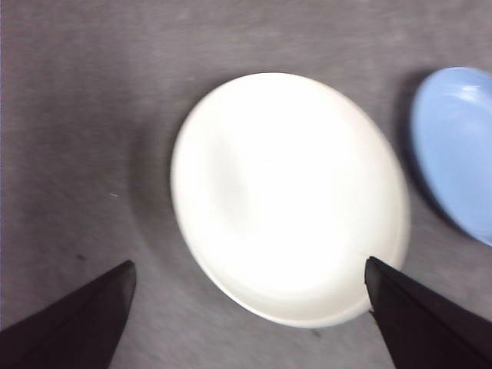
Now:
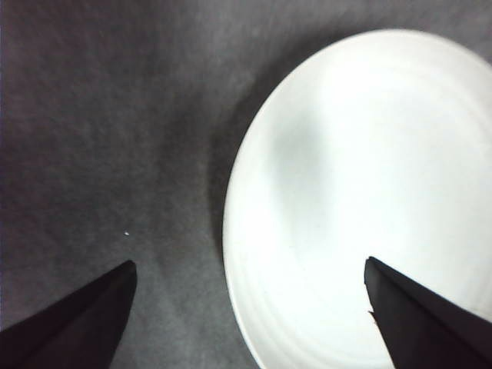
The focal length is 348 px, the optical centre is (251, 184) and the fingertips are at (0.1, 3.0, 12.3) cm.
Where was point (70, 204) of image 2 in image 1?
[76, 175]
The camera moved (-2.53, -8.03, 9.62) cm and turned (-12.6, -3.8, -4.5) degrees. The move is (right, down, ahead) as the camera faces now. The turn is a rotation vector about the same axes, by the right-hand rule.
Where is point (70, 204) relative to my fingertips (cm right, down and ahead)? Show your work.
Same point in image 1: (76, 175)
Lens distortion: small
Corrected for the turn = (76, 175) rotated by (12.6, 3.8, 4.5) degrees = (103, 85)
Disparity in y = 85 - 204 = -119 px
Pixels from centre = 85 - 184 = -99 px
Depth = (focal length * move down - pixels from centre * move ahead) / disparity = (348 * (-8.03) - (-99) * 9.62) / (-119) = (-2794.44 - (-952.38)) / (-119) = -1842.06 / (-119) = 15.5 cm
Right of the camera = (x - centre x) * depth / focal length = (70 - 251) * 15.5 / 348 = -8.1 cm
Down from the camera = (y - centre y) * depth / focal length = (204 - 184) * 15.5 / 348 = 0.9 cm
Offset = (right, down, depth) - fingertips = (-8.1, 0.9, 15.5) - (0.1, 3.0, 12.3) = (-8.2, -2.1, 3.2) cm
Would closing now pinch that exact spot? no
